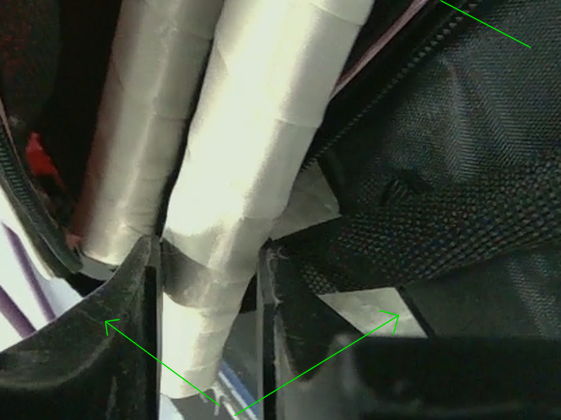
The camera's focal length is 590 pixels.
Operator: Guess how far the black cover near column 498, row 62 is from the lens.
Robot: 113 millimetres.
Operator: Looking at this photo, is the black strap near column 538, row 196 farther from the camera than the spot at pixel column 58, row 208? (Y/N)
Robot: N.
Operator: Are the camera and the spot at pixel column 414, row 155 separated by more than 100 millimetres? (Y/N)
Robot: Y.
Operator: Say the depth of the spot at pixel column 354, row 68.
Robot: 130 millimetres.
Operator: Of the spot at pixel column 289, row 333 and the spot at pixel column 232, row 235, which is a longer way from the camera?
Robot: The spot at pixel column 232, row 235.
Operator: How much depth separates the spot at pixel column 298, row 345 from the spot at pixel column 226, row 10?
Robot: 27 millimetres.
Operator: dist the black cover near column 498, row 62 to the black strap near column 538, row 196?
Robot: 27 millimetres.
